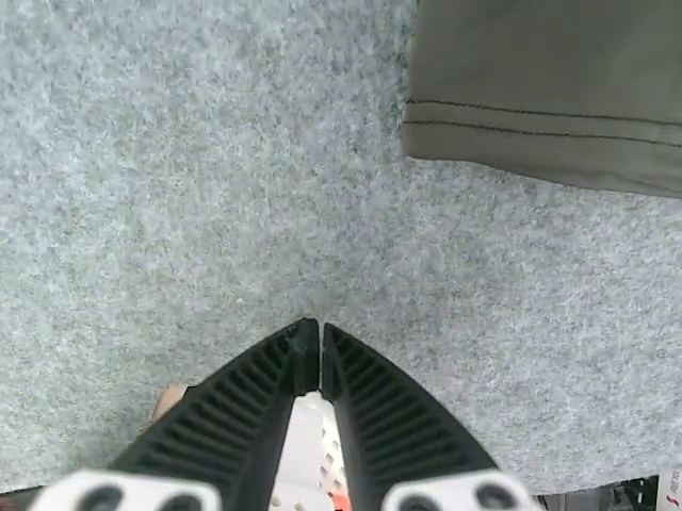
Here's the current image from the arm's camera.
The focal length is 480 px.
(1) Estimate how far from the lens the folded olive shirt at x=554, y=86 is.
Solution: 6.5 inches.
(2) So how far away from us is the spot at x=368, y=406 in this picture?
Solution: 4.0 inches.
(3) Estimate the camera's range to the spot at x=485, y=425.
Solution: 9.8 inches.
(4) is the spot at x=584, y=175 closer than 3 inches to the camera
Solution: No.
